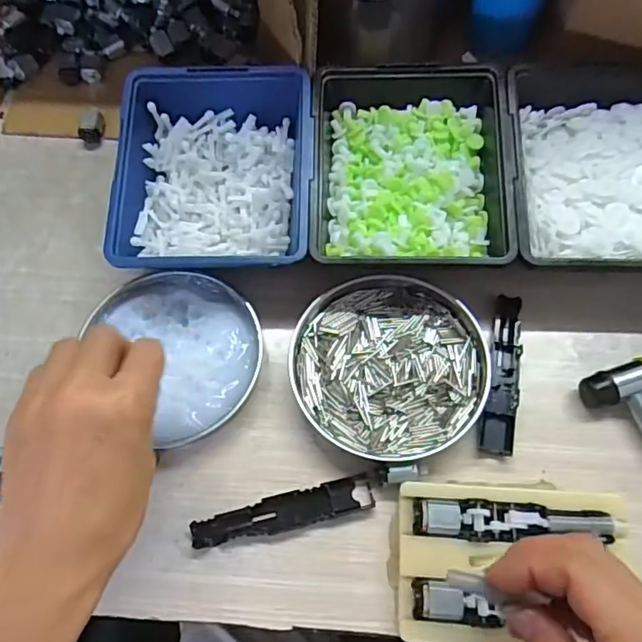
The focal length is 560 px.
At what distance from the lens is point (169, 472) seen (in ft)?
1.22

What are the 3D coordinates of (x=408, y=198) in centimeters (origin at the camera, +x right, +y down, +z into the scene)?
(6.6, -9.3, 42.0)

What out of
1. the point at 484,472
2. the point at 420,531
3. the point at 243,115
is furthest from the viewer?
the point at 243,115

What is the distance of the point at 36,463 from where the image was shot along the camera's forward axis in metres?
0.26

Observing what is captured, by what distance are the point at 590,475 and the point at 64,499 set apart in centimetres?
32.4

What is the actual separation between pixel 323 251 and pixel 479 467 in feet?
0.61

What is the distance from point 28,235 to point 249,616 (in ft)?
1.15

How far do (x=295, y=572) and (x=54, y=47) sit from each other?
0.52m

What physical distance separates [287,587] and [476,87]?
39.3 centimetres

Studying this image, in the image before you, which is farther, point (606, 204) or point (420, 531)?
point (606, 204)

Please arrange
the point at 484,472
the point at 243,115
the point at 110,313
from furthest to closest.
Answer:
the point at 243,115 > the point at 110,313 > the point at 484,472

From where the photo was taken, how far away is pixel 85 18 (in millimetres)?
540

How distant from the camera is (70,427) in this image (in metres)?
0.26

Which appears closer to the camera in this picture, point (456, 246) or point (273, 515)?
point (273, 515)

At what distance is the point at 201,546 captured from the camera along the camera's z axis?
357 millimetres

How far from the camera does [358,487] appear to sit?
37.3 cm

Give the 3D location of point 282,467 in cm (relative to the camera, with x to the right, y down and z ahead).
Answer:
(-2.7, 10.1, 38.2)

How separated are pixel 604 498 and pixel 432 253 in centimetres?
19.6

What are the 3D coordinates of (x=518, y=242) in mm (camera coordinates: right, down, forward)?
(136, -54, 384)

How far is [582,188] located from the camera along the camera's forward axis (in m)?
0.41

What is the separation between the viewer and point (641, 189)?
1.344ft

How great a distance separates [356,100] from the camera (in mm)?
456

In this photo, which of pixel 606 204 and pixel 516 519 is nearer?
pixel 516 519
